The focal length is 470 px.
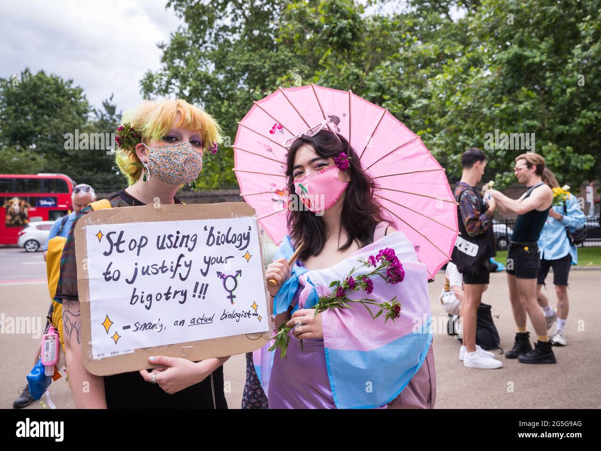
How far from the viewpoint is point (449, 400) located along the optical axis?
166 inches

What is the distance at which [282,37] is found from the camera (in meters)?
14.6

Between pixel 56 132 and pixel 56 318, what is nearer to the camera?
pixel 56 318

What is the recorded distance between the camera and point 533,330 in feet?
21.6

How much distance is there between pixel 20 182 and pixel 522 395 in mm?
27141

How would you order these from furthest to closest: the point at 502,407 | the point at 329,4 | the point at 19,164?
the point at 19,164 > the point at 329,4 > the point at 502,407

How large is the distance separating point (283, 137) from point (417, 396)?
1.54m

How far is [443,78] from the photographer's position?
1494cm

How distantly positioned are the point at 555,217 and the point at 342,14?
276 inches

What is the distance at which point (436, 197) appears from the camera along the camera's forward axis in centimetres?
262

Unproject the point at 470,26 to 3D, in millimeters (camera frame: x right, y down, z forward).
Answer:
(5472, -6423, 15253)

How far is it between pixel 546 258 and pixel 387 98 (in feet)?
21.6

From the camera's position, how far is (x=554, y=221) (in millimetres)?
6481

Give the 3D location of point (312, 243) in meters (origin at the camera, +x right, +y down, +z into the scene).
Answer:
(0.06, 0.09, 2.27)

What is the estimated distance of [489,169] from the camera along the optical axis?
19.9 metres

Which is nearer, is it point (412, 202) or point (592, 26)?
point (412, 202)

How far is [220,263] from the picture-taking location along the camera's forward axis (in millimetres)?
1732

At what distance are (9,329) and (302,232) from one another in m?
6.66

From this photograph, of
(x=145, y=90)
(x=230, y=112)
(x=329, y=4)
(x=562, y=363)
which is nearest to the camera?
(x=562, y=363)

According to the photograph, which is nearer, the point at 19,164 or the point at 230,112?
the point at 230,112

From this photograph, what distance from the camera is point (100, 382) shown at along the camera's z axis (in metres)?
1.58

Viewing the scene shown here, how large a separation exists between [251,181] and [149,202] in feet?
3.72

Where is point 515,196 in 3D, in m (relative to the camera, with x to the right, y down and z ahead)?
(15.62, -2.07, 34.30)
